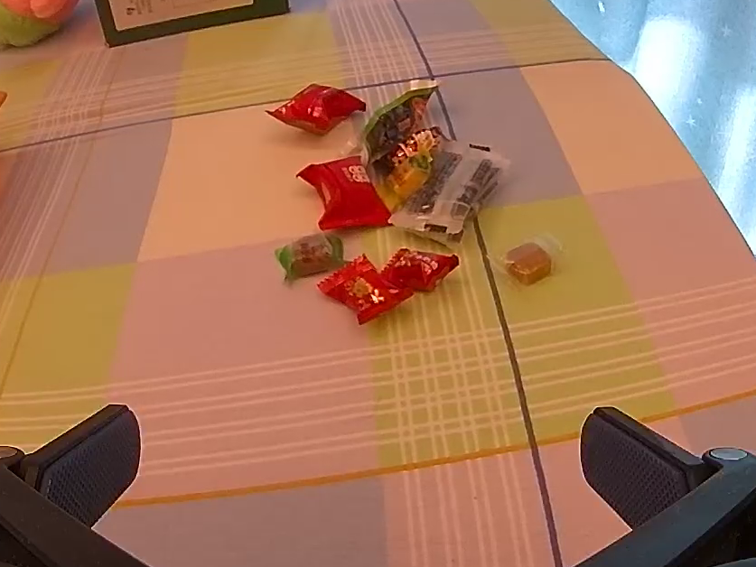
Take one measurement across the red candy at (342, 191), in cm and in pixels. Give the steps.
True size ≈ 4.7 cm
Opposite edges: (330, 160), (356, 227)
Size in pixels = sqrt((356 - 330)^2 + (227 - 160)^2) = 72 px
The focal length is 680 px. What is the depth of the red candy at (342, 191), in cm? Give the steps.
Distance from the camera = focal length * true size / size in pixels = 680 * 4.7 / 72 = 44.4 cm
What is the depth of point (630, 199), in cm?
42.9
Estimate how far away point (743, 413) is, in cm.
30.1
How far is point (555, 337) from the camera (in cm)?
35.4
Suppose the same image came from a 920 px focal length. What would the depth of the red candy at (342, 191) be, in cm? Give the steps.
Distance from the camera = focal length * true size / size in pixels = 920 * 4.7 / 72 = 60.1 cm
